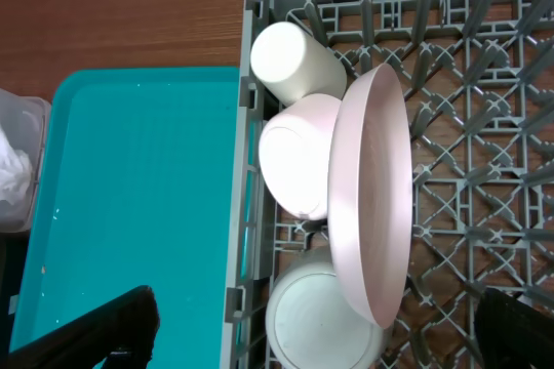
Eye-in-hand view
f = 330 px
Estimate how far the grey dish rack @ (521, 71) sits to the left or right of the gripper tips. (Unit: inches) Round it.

8 inches right

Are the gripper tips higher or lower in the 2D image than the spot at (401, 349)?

higher

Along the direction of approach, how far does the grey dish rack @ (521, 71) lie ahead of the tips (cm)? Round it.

28 centimetres

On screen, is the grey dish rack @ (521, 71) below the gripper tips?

no

